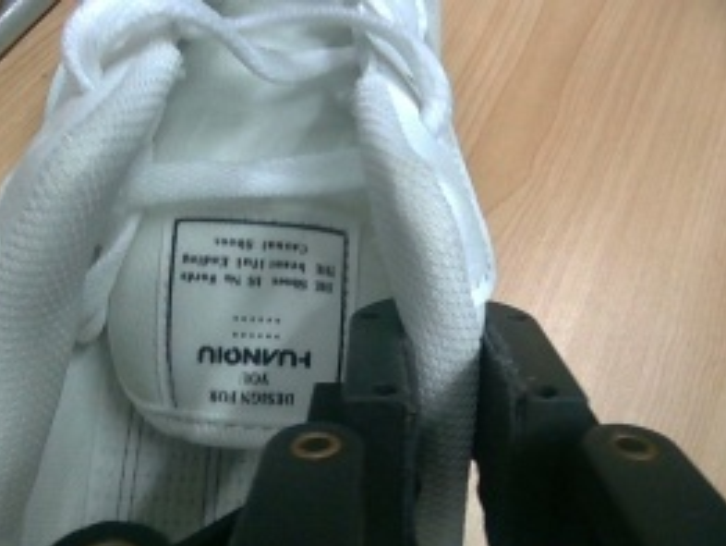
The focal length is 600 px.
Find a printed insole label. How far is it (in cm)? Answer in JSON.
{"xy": [261, 303], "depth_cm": 12.0}
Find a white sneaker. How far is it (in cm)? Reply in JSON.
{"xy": [236, 198], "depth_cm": 11.9}
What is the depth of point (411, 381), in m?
0.09
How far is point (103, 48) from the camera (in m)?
0.10
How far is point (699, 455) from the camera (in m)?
0.20
